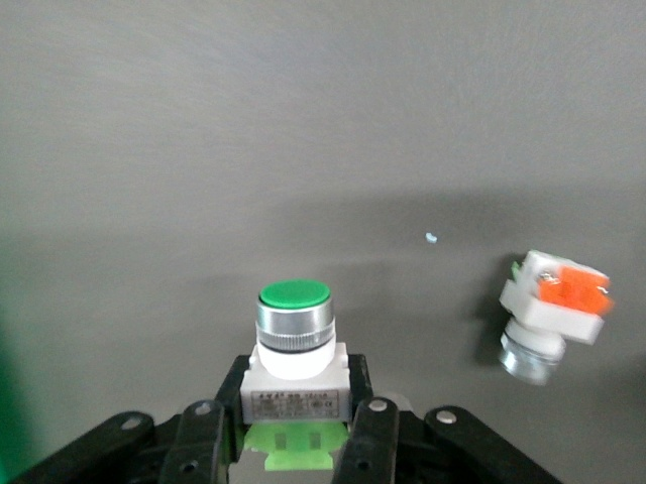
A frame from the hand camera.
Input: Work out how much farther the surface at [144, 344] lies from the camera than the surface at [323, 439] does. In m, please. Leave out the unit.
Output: 0.090
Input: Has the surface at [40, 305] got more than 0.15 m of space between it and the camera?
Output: Yes
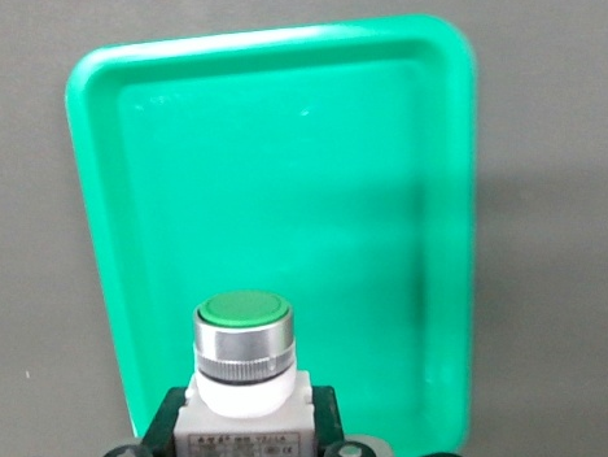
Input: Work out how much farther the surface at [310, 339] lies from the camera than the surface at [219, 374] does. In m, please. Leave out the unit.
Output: 0.264
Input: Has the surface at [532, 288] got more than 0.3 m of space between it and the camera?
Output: Yes
